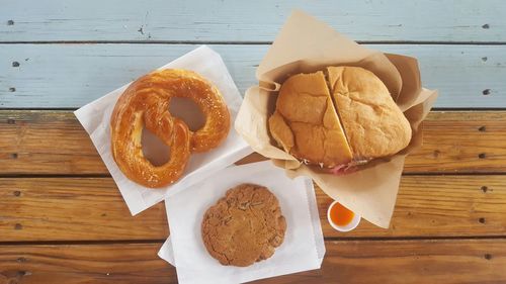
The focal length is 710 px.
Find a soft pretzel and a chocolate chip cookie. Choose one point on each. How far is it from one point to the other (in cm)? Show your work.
Soft pretzel: at (164, 124), depth ≈ 94.9 cm
Chocolate chip cookie: at (244, 225), depth ≈ 98.7 cm
Gap across the image ≈ 17.6 cm
Depth gap = 98.7 - 94.9 = 3.8 cm
Distance = sqrt(gap across the image^2 + depth gap^2) = sqrt(17.6^2 + 3.8^2) = 18.0 cm
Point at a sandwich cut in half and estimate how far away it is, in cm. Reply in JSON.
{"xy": [338, 118], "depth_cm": 85.1}
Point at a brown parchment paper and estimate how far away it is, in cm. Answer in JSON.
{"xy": [316, 56], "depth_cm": 88.4}
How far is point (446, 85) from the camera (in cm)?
101.3
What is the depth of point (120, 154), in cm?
94.5
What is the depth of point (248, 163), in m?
0.995
